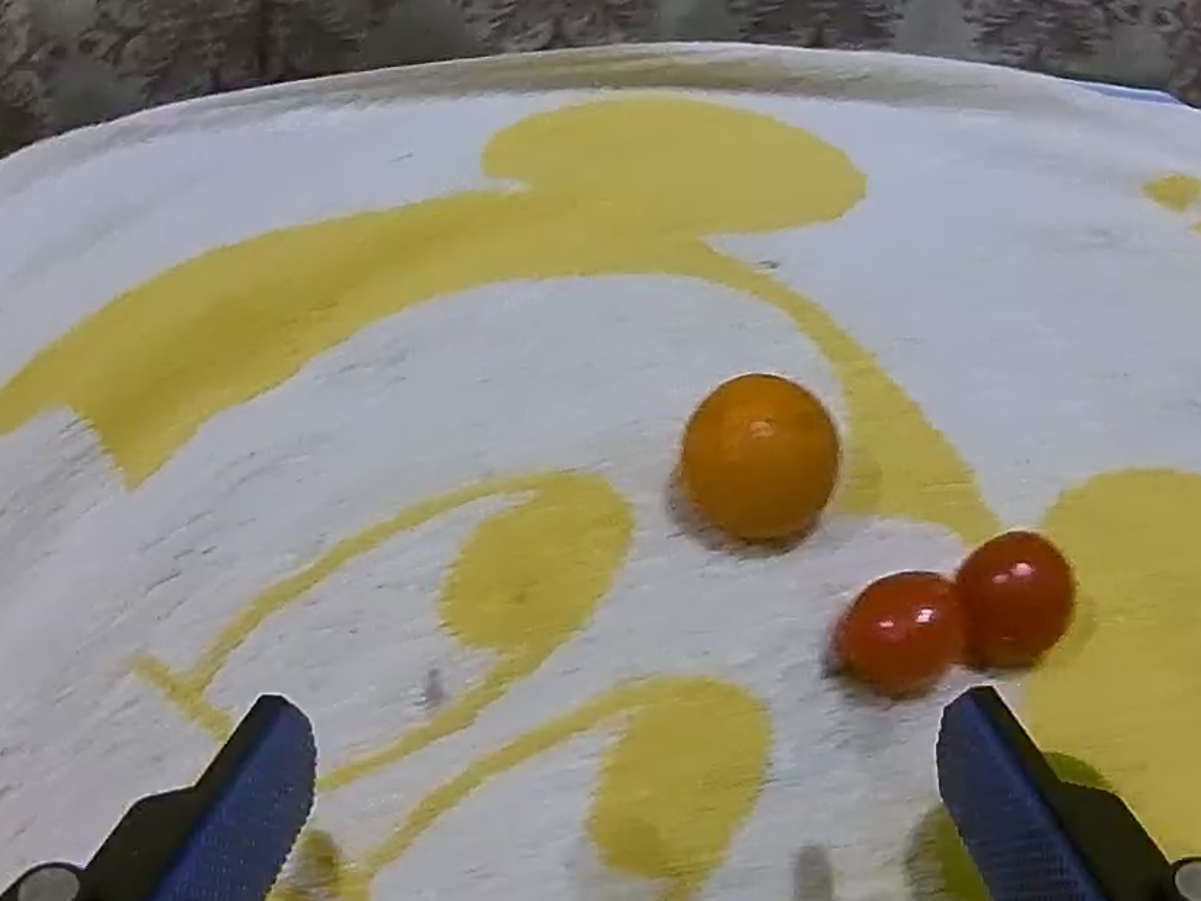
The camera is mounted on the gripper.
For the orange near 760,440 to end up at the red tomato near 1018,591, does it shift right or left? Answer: right
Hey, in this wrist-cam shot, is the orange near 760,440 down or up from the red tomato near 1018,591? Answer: up
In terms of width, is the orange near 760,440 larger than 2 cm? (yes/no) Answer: yes
